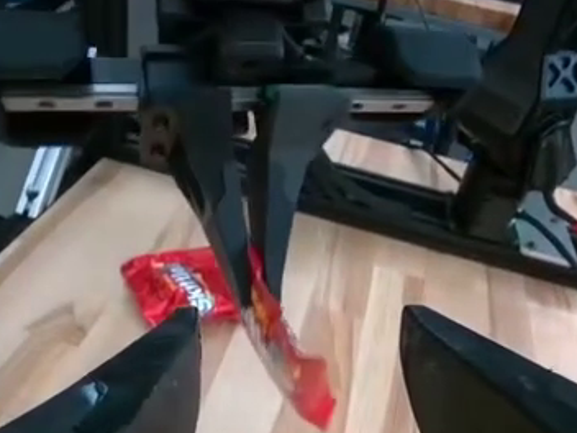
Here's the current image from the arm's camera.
What's the distance to pixel (556,378) from the camera position (cm)? Reply in plain English.
It's 8 centimetres away.

Find the depth of pixel (84,330). Use cm. Reply in plain English.
The camera is 34 centimetres from pixel (84,330).

Along the viewing direction, how far away is pixel (156,404) (cm)? Reply in plain English.
About 7 centimetres from the camera.

Quick one: pixel (500,397) or pixel (287,351), which is farther out from the camera? Reply in plain English.
My answer is pixel (287,351).

Along the viewing direction, how far away is pixel (472,430) (cm)? Reply in plain English.
Estimated at 8 centimetres.

i need the depth for pixel (356,271)
Use cm. Reply in plain English.
Pixel (356,271) sits about 44 centimetres away.

Give the 3D distance separating pixel (472,430) and pixel (500,397). Use cm. Reply in plain English.
About 1 centimetre apart.

